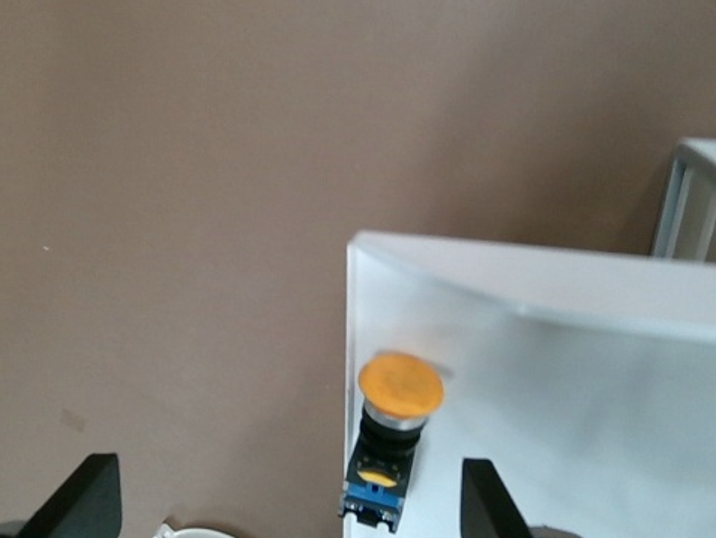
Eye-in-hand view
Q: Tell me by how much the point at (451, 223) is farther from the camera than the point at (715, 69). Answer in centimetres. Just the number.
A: 7.9
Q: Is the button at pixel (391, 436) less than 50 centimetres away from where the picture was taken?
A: yes
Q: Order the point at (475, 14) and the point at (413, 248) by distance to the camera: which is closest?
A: point at (413, 248)
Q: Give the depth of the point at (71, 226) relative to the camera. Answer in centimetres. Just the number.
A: 54.2
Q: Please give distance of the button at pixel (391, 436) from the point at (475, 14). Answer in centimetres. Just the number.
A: 29.4
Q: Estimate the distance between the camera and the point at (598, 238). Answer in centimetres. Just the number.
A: 45.1
